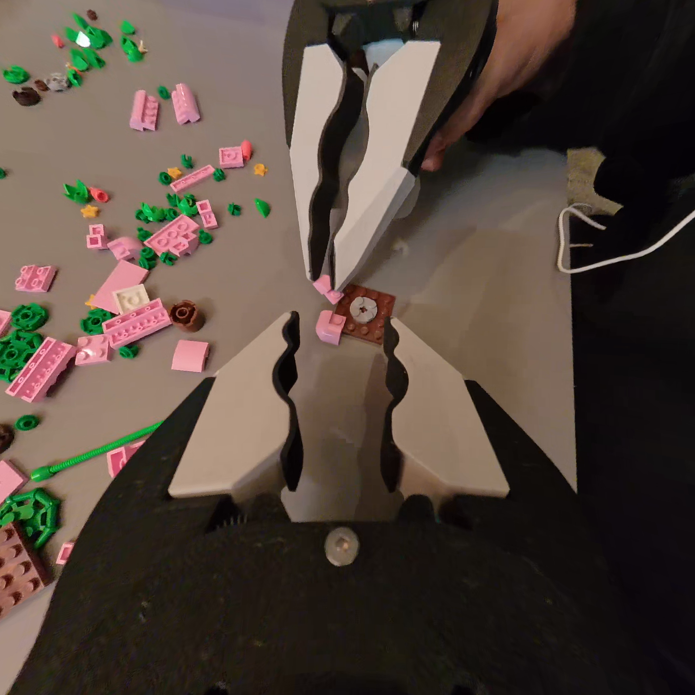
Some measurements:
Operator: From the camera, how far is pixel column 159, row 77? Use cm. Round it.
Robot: 24
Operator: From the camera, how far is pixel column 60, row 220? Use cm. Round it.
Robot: 19
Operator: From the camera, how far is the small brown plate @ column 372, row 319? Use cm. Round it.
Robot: 17
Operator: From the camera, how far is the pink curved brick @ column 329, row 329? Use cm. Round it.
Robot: 16
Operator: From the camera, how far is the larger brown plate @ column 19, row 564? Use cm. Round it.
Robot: 12
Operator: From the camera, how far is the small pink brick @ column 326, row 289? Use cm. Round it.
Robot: 17
